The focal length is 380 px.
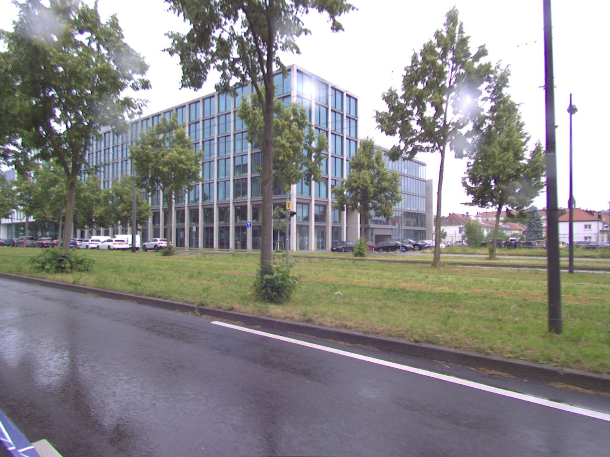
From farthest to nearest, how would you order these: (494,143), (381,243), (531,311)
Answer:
(381,243) → (494,143) → (531,311)

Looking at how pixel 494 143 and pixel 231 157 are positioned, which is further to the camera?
pixel 231 157

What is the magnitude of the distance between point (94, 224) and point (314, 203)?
119 ft

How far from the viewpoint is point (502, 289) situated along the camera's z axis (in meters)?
11.4

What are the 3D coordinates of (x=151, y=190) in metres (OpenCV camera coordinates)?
(-11.53, -2.75, 28.24)

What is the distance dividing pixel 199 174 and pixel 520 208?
21.7 m

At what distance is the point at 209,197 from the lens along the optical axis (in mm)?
61840

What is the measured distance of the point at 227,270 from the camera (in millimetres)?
19519

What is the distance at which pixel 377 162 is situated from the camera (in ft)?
104

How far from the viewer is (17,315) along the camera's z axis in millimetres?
7995

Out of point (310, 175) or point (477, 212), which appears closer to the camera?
point (310, 175)

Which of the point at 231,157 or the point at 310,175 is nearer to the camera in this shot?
the point at 310,175

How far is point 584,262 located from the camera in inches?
1216

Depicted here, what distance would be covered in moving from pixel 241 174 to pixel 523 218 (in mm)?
40467

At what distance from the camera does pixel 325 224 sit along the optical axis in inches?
2329

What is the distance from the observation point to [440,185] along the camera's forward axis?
54.3ft

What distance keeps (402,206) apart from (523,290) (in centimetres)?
2151

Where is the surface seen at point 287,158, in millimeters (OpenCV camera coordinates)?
(-948, -3621, 20107)

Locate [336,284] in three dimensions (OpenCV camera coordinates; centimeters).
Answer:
(106, 182, 1282)

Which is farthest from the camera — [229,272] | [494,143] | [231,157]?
[231,157]

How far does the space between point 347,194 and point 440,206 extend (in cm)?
1426

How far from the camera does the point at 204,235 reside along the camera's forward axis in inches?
2549

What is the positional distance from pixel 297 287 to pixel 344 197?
25.0 meters
